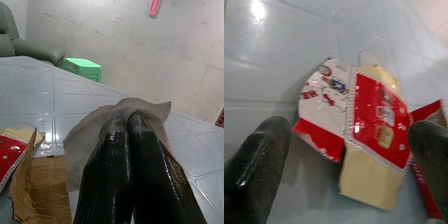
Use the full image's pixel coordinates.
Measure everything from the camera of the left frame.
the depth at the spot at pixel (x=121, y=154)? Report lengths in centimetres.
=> 6.4
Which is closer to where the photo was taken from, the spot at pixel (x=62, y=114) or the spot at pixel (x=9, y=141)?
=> spot at pixel (x=9, y=141)
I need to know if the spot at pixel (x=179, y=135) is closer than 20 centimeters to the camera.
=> No.
